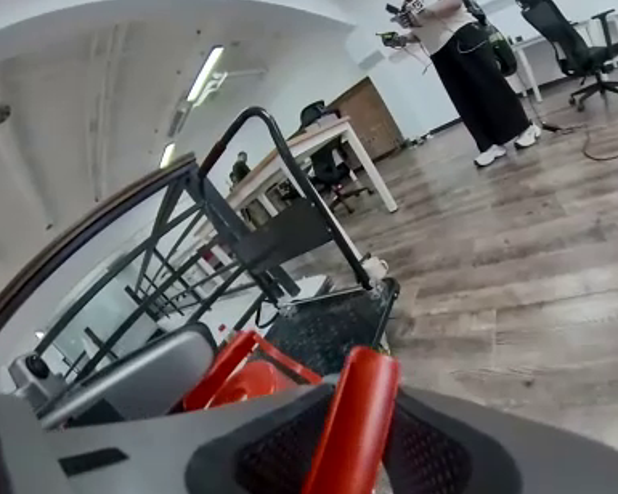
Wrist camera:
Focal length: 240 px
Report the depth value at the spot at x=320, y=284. about 51.8 in
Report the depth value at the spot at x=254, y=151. about 223.0 in
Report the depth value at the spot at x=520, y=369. about 14.3 in
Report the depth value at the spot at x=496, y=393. about 14.3 in
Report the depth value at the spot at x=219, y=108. about 210.3 in
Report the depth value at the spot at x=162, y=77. about 134.5 in
